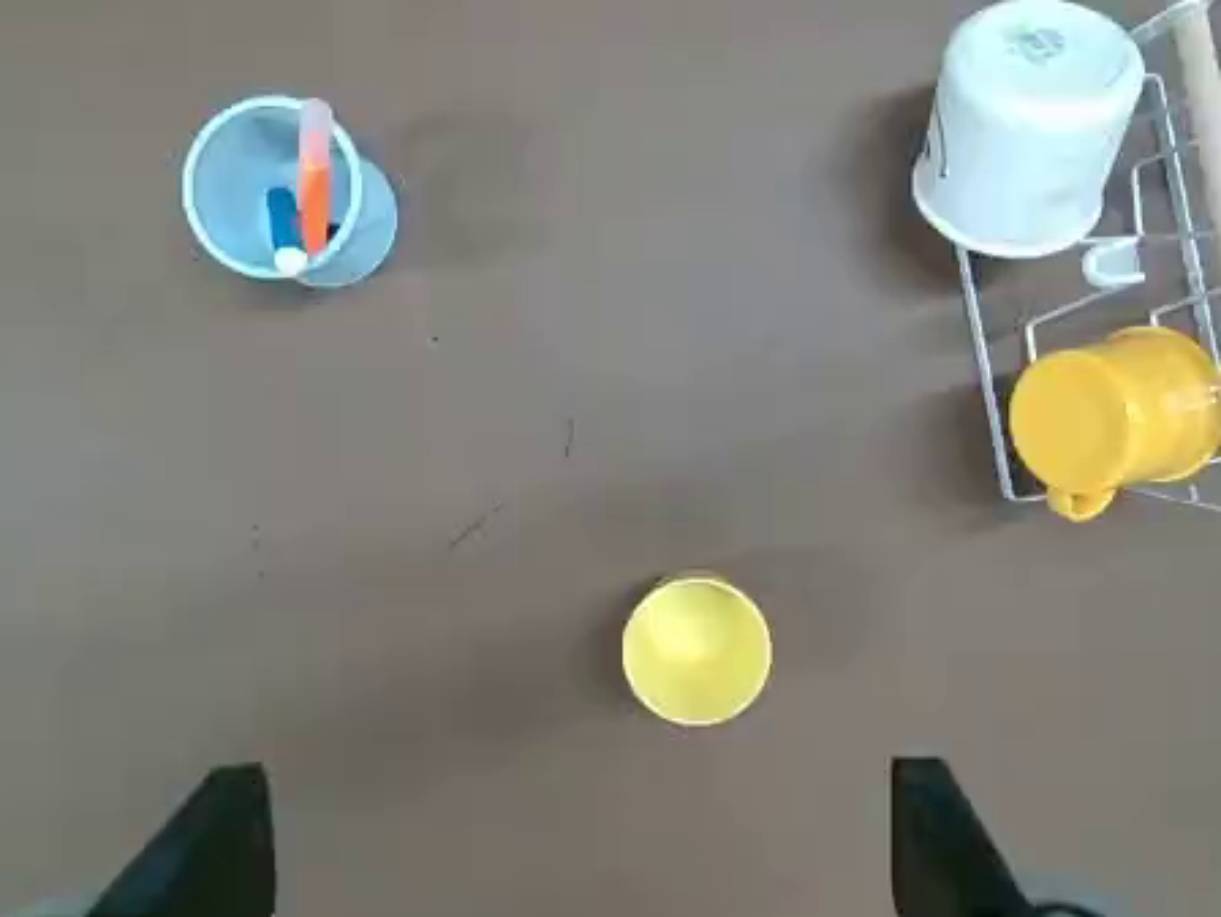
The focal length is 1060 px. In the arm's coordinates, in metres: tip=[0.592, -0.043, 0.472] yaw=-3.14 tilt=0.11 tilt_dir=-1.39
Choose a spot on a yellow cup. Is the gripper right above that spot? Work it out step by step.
Yellow cup: at (700, 648)
Going straight down, the gripper lands at: (651, 481)
Offset right in the image ≈ 0.027 m
Offset up in the image ≈ -0.089 m
Image right, in the arm's axes = (cos(yaw), sin(yaw)) = (cos(-3.14), sin(-3.14)) = (-1.000, -0.002)
Image up, in the arm's axes = (-sin(yaw), cos(yaw)) = (0.002, -1.000)
Move = offset right × image right + offset up × image up = 0.027 × (-1.000, -0.002) + (-0.089) × (0.002, -1.000) = (-0.027, 0.089) m
Goal = tip + move = (0.592, -0.043) + (-0.027, 0.089) = (0.565, 0.046) m
Distance to move = √((-0.027)² + 0.089²) = 0.093 m
Lined up (within 0.02 m)? 0.093 ≥ 0.02, so no
